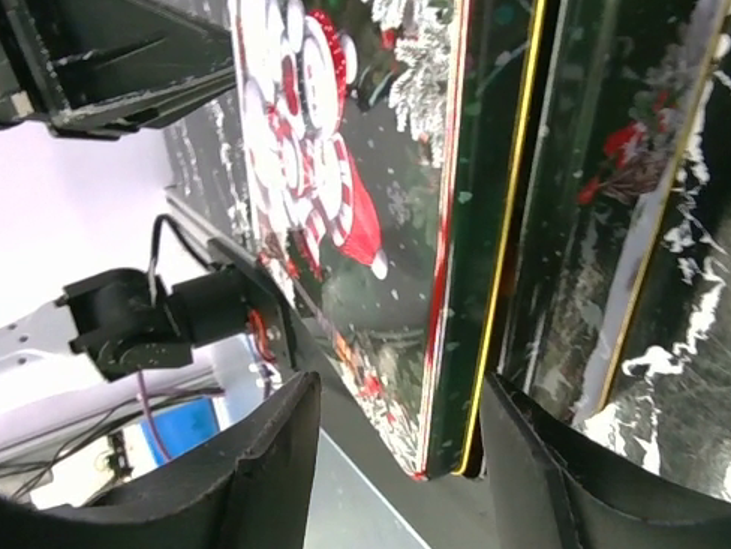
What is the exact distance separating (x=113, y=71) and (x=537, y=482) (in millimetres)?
259

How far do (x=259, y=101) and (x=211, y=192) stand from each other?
1.245 ft

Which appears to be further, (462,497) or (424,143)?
(462,497)

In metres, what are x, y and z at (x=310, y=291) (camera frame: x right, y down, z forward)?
(-0.022, 0.007, 0.238)

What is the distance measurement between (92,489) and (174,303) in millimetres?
1016

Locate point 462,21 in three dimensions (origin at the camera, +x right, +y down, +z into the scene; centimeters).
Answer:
(1.8, -4.7, 11.0)

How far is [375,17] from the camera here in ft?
0.46

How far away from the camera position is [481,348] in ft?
0.50

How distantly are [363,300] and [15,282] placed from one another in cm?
71.7

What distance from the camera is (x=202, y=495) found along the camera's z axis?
0.07 metres

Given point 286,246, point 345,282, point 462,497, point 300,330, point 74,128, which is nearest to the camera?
point 345,282

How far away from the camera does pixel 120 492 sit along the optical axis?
7.7 centimetres

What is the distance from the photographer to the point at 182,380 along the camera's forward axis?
0.87 metres

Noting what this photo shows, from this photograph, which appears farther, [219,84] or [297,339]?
[297,339]

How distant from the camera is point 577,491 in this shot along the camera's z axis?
7.2 cm

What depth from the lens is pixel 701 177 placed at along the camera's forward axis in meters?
0.15

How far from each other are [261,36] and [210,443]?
16.1 centimetres

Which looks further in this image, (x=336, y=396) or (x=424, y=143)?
(x=336, y=396)

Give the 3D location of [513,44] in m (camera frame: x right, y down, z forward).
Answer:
(0.028, -0.044, 0.113)

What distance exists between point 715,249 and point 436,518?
0.25m

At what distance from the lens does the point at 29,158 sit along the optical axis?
72.1 cm

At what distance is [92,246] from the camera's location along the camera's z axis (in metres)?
0.79

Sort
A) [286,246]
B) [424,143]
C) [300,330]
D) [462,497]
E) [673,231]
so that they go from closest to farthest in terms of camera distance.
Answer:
[424,143]
[673,231]
[286,246]
[462,497]
[300,330]
